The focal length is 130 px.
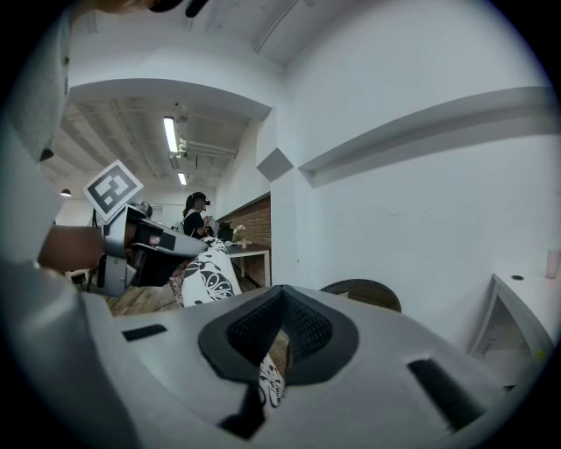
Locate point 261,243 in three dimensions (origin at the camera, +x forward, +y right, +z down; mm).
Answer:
(1926, -303, 330)

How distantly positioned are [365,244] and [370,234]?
0.07 metres

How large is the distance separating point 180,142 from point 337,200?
322.0 centimetres

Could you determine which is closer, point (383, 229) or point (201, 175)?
point (383, 229)

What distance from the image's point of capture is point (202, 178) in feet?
15.16

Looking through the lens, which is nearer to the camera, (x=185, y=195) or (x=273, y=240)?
(x=273, y=240)

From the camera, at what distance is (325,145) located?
773mm

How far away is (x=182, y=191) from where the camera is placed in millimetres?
4953

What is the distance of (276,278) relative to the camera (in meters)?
1.20

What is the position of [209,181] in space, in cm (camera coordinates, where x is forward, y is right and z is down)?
(496.2, -302.6, -165.7)

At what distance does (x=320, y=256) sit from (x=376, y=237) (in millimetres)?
457

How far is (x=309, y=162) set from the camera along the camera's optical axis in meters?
0.92

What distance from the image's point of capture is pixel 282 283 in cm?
110.8

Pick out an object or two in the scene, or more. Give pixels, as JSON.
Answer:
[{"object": "cushion", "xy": [206, 275]}]

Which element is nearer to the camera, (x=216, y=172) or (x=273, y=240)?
(x=273, y=240)

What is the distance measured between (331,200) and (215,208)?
5.77m

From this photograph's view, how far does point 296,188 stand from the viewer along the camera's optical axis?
3.275 feet

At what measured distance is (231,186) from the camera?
305.7 cm
